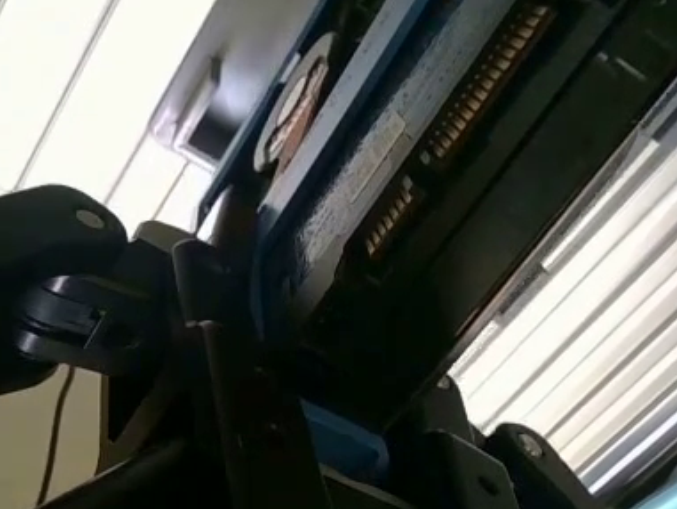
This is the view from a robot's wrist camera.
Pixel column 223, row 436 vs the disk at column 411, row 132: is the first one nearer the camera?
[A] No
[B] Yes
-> B
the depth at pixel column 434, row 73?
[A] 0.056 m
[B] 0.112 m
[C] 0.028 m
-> B
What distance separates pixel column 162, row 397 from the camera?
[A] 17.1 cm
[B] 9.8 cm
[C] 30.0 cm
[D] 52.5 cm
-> B
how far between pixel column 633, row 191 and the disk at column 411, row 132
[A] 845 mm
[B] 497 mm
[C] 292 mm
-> C
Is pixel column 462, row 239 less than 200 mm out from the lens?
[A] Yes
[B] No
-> A
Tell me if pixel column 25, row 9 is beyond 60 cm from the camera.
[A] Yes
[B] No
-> B
